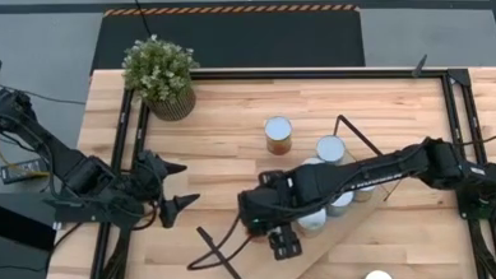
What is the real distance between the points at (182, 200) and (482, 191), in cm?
65.6
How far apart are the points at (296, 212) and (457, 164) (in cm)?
29.8
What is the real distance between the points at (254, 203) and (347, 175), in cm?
16.3
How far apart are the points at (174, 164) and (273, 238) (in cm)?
29.0
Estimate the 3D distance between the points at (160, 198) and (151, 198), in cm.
1.8
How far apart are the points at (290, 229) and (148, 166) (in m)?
0.314
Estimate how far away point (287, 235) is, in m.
0.815
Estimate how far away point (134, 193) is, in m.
0.816
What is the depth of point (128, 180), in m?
0.835
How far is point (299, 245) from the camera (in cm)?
81.0
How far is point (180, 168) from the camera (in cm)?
94.4
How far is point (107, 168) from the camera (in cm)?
78.3
